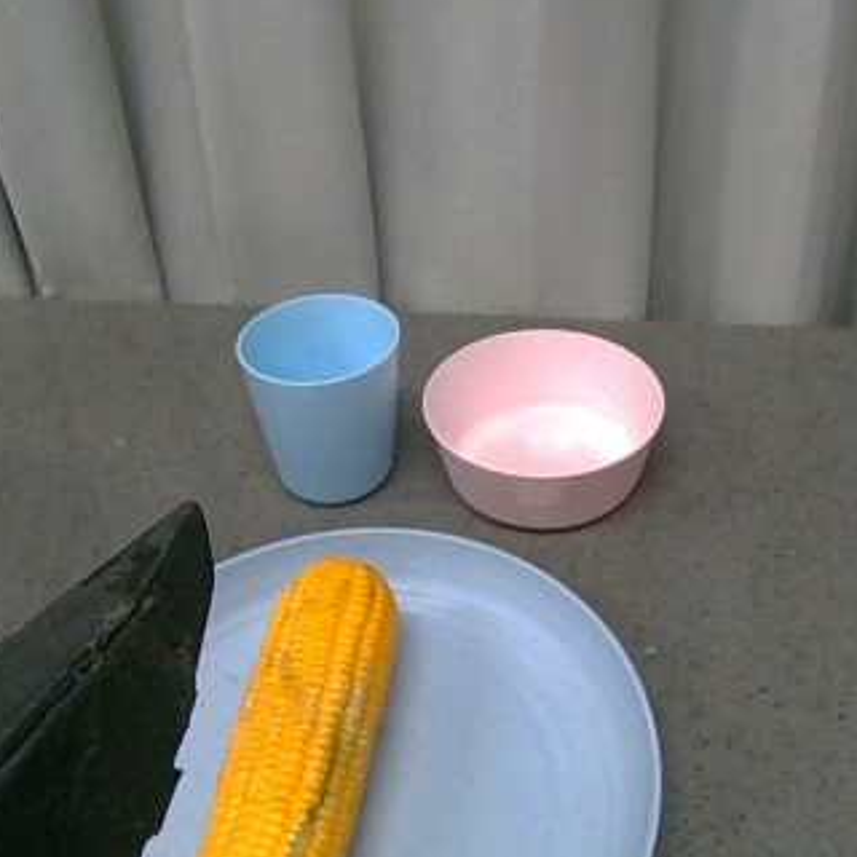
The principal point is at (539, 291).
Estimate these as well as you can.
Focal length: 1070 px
Determine the vector, in cm, from the camera's origin to the cup, with components along x right, y down, z forward.
[-10.1, 2.4, 55.2]
Suppose the camera sits at the origin with axes x right, y down, z forward. Where, in cm, is the corn?
[-8.0, 15.6, 35.1]
